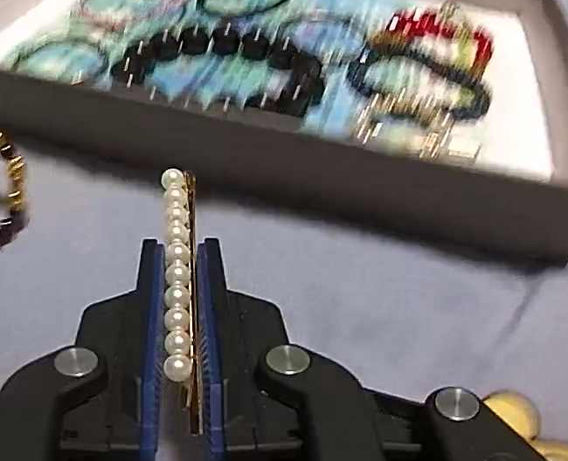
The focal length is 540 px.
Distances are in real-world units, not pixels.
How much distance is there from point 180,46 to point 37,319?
0.148m

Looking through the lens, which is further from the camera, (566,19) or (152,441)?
(566,19)

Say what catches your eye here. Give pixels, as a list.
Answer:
- white pearl bracelet (178, 281)

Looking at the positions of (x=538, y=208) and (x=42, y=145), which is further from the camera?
(x=42, y=145)

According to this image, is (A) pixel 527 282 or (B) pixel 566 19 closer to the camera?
(A) pixel 527 282

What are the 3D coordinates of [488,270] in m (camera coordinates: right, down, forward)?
(0.066, 0.015, 0.164)

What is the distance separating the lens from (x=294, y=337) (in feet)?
0.489

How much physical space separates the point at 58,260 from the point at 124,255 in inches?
0.88

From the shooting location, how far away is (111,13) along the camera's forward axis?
0.880 ft

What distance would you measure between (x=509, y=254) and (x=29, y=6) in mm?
282

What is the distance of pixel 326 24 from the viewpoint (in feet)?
0.881

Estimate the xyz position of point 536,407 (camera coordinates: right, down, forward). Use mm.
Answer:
(72, 52, 135)

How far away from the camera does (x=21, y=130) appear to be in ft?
0.630

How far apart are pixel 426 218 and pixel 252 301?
8.5cm

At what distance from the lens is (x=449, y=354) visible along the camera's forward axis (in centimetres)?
14.6

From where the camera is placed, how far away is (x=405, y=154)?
15.2 cm

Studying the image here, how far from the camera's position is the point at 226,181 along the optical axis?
0.591 feet

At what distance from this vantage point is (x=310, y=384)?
0.081 meters
